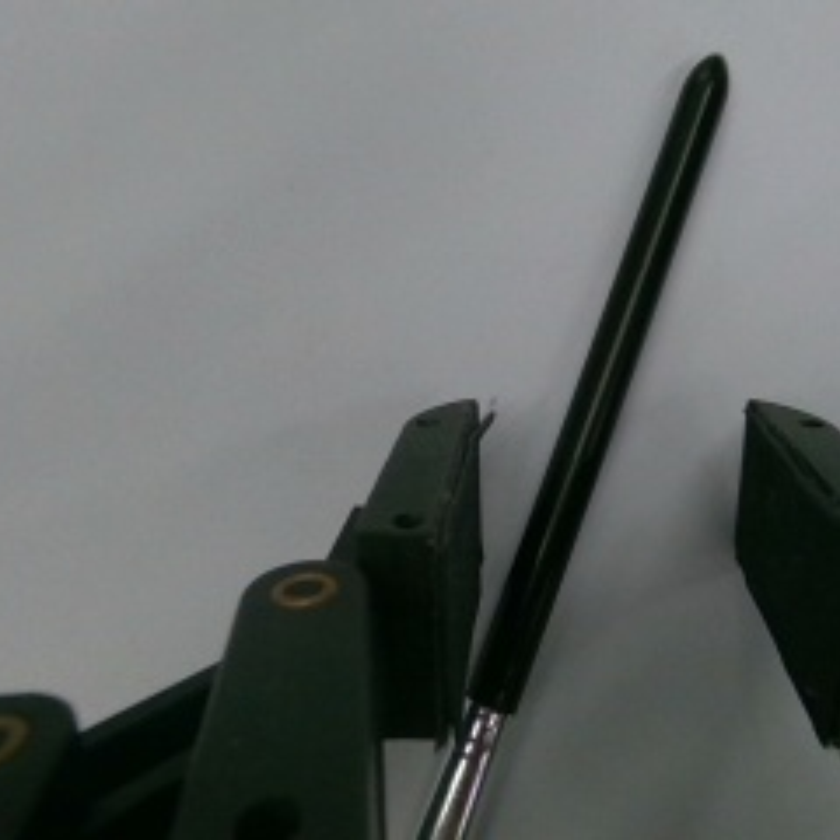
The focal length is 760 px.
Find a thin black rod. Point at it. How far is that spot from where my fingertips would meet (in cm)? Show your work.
Where the fingertips would meet: pixel (597, 470), depth ≈ 11.4 cm
Thin black rod: pixel (509, 652), depth ≈ 10.6 cm
Ahead = object depth - fingertip depth = 10.6 - 11.4 = -0.8 cm
Right of the fingertips ≈ -1.3 cm
Down from the fingertips ≈ 2.5 cm
Distance = √(ahead² + right² + down²) = √((-0.8)² + (-1.3)² + 2.5²) = 2.9 cm
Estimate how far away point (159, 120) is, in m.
0.12
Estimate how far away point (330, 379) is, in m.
0.12
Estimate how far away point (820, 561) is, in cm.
7.4
